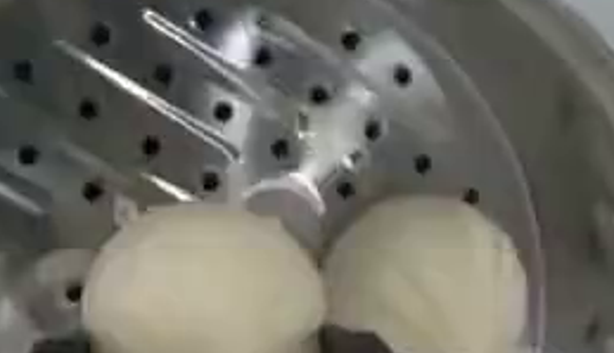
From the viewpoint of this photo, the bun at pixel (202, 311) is 18.9 cm away.
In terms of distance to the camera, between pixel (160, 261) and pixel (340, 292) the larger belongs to pixel (340, 292).
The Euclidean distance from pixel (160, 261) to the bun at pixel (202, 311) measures 1.6 cm.
